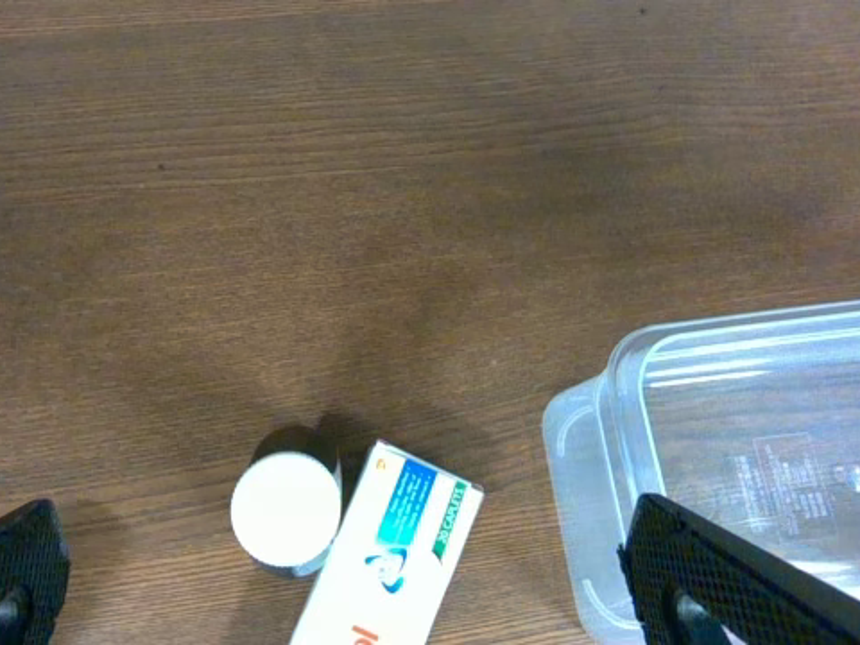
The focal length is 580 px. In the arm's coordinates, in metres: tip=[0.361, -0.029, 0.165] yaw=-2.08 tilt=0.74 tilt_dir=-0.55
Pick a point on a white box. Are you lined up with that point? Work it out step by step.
White box: pixel (386, 556)
Going straight down, the gripper lands at: (337, 515)
Gap right in the image ~ 0.021 m
Gap up in the image ~ -0.018 m
Image right, in the arm's axes = (cos(yaw), sin(yaw)) = (cos(-2.08), sin(-2.08)) = (-0.487, -0.873)
Image up, in the arm's axes = (-sin(yaw), cos(yaw)) = (0.873, -0.487)
Move = gap right * image right + gap up * image up = 0.021 * (-0.487, -0.873) + (-0.018) * (0.873, -0.487) = (-0.026, -0.010) m
Goal = tip + move = (0.361, -0.029) + (-0.026, -0.010) = (0.335, -0.039) m
Length of the move = sqrt((-0.026)**2 + (-0.010)**2) = 0.028 m
Lined up (within 0.02 m)? 0.028 >= 0.02, so no
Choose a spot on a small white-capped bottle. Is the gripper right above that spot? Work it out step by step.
Small white-capped bottle: pixel (283, 511)
Going straight down, the gripper lands at: (337, 515)
Gap right in the image ~ -0.015 m
Gap up in the image ~ 0.001 m
Image right, in the arm's axes = (cos(yaw), sin(yaw)) = (cos(-2.08), sin(-2.08)) = (-0.487, -0.873)
Image up, in the arm's axes = (-sin(yaw), cos(yaw)) = (0.873, -0.487)
Move = gap right * image right + gap up * image up = -0.015 * (-0.487, -0.873) + 0.001 * (0.873, -0.487) = (0.008, 0.013) m
Goal = tip + move = (0.361, -0.029) + (0.008, 0.013) = (0.369, -0.016) m
Length of the move = sqrt(0.008**2 + 0.013**2) = 0.015 m
Lined up (within 0.02 m)? 0.015 < 0.02, so yes
